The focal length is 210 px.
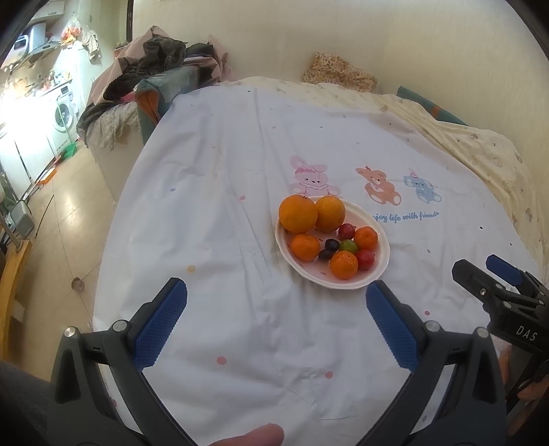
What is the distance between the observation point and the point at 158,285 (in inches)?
9.11

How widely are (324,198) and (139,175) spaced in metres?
0.35

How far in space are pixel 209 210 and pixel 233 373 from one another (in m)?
0.25

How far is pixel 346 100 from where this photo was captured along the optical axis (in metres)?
0.95

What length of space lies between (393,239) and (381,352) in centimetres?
21.6

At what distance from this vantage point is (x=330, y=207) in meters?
0.34

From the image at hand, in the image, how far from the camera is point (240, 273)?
10.76 inches

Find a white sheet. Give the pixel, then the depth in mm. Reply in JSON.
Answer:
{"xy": [223, 192], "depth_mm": 378}

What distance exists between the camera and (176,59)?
1.833ft

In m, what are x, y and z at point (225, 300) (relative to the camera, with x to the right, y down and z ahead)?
(-0.061, 0.098, 0.240)

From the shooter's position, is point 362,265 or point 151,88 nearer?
point 362,265

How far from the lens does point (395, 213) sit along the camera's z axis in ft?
1.35

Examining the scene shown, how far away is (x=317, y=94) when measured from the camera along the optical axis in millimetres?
968

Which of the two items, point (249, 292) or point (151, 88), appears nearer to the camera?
point (249, 292)

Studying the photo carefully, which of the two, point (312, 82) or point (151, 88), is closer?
point (151, 88)

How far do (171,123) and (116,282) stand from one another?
1.154 ft

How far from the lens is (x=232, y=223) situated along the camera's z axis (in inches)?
13.07

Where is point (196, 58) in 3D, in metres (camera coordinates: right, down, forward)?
(-0.356, -0.725, 0.692)
